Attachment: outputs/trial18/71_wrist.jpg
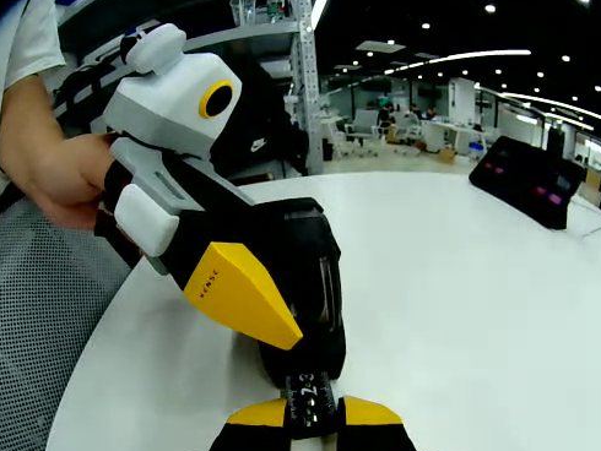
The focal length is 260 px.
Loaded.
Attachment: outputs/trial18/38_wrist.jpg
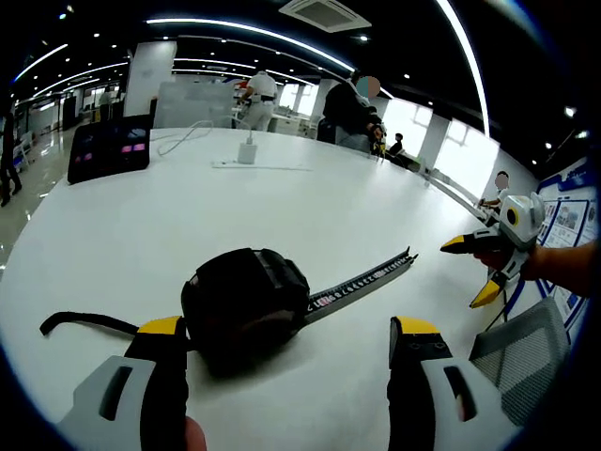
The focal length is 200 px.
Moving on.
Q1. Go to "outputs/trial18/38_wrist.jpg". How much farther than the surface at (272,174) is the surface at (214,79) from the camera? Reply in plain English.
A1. The distance from the camera to the surface at (214,79) minus the distance to the surface at (272,174) comes out to 4.10 m.

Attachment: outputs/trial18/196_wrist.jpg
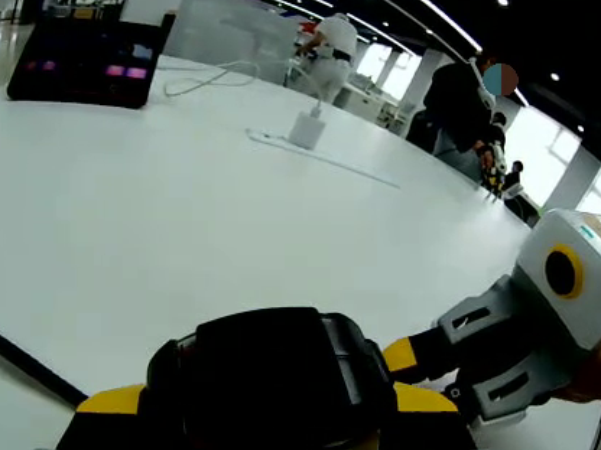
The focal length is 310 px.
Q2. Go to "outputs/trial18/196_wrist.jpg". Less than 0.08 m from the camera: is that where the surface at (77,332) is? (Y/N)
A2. N

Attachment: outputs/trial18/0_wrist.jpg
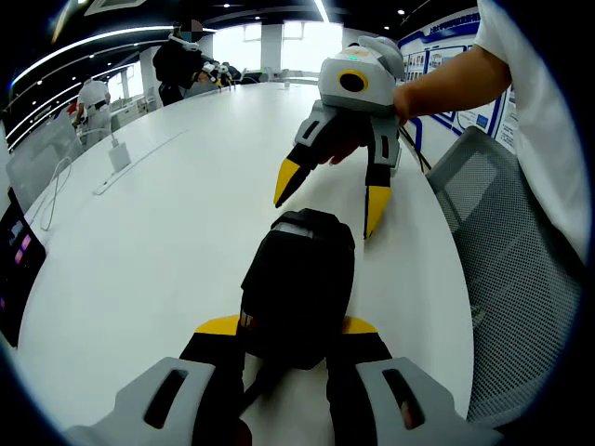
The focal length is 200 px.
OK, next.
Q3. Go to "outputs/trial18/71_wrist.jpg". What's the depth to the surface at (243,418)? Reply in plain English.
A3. The camera sees the surface at (243,418) at a depth of 0.07 m.

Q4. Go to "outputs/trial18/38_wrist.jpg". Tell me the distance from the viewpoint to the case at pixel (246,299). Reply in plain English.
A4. Measured from the camera, the case at pixel (246,299) is 0.09 m away.

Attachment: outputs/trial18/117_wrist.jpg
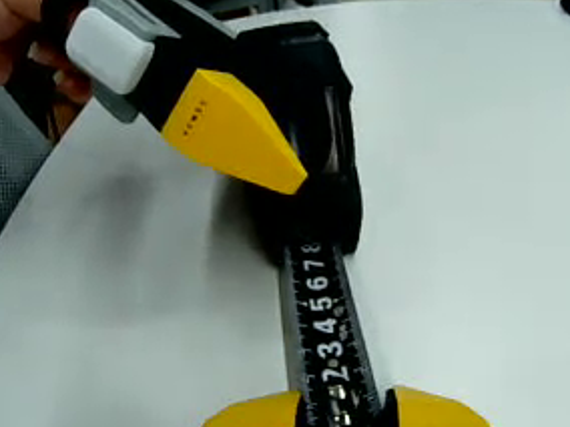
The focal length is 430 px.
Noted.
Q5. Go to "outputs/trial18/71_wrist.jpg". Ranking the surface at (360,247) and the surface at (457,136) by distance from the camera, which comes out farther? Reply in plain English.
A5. For the surface at (360,247) versus the surface at (457,136), the deeper object is the surface at (457,136).

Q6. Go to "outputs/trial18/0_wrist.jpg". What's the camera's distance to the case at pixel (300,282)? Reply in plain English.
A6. Looking through the camera, the case at pixel (300,282) is about 0.07 m away.

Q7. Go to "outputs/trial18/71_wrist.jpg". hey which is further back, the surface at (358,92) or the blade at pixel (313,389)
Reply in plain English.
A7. Seen from the camera, of the surface at (358,92) and the blade at pixel (313,389) the further one is the surface at (358,92).

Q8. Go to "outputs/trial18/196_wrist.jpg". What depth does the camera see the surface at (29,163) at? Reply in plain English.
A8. The photo places the surface at (29,163) at a depth of 0.19 m.

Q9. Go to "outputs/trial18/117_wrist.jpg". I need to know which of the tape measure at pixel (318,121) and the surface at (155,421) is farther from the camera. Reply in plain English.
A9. Of the pair the tape measure at pixel (318,121) and the surface at (155,421), the one farther out is the tape measure at pixel (318,121).

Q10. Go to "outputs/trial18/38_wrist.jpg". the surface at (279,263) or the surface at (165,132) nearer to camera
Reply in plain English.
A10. Of the surface at (279,263) and the surface at (165,132), the lower depth value goes to the surface at (279,263).

